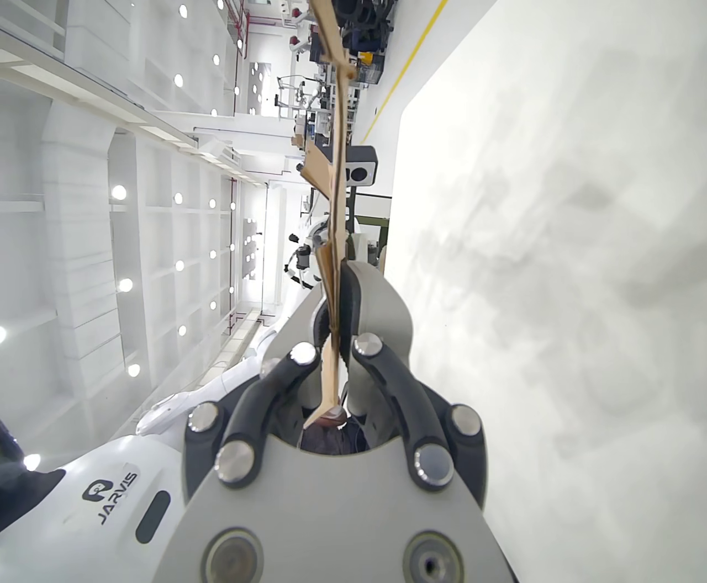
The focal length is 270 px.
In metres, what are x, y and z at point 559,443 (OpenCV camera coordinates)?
(0.176, 0.134, 0.196)

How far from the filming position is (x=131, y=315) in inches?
183.18

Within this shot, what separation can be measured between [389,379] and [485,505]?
344 mm

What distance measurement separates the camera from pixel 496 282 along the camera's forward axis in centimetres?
28.8

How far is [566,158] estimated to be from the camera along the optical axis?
0.663 feet

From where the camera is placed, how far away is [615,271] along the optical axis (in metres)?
0.164

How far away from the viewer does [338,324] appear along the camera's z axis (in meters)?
0.108

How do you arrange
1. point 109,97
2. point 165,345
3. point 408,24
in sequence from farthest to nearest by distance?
point 165,345, point 109,97, point 408,24

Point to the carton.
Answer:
[337,165]

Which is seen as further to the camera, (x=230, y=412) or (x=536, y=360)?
(x=536, y=360)

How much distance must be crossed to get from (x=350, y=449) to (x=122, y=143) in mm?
5898

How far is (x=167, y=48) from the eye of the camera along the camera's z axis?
171.21 inches

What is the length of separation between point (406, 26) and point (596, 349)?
12.144 ft

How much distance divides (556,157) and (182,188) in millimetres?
6941

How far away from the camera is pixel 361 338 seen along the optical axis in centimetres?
8.6

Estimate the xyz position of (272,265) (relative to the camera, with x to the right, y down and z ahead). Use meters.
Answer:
(-1.990, -0.370, 7.347)

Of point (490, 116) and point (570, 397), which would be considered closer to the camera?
point (570, 397)

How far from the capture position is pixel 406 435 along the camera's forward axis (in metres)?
0.062
